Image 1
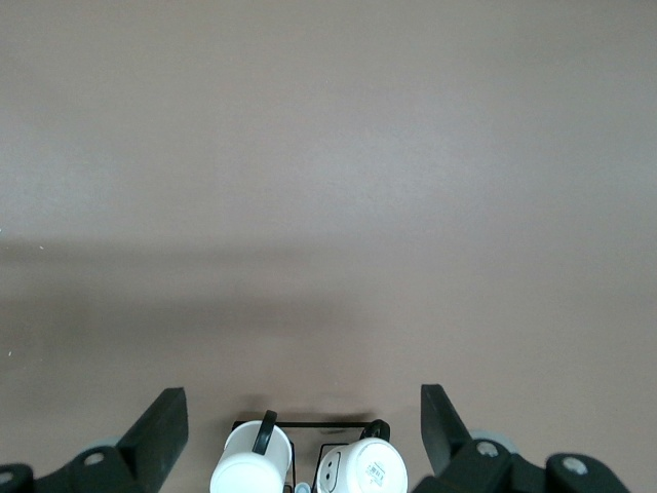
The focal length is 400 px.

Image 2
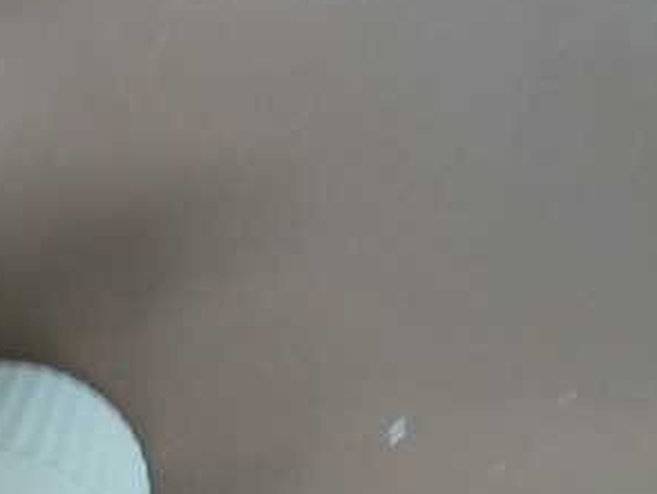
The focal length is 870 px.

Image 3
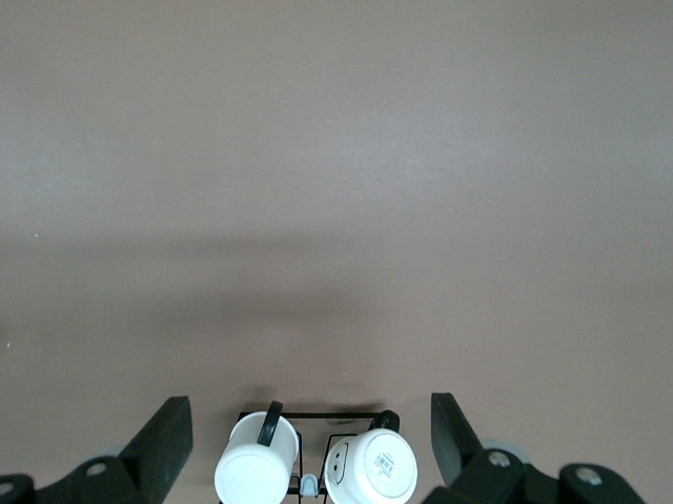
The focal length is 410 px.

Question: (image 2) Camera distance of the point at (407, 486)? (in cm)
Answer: 24.6 cm

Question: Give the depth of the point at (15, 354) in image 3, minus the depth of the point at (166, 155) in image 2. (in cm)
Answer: 39.0 cm

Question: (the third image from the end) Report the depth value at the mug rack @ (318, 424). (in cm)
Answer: 62.2 cm

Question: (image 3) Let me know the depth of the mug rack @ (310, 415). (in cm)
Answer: 62.0 cm

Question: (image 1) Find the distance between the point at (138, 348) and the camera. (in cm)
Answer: 60.5 cm

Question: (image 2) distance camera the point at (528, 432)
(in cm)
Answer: 24.6 cm

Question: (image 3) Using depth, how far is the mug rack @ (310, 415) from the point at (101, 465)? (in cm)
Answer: 55.1 cm

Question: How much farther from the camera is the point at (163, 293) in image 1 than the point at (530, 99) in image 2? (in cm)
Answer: 37.4 cm

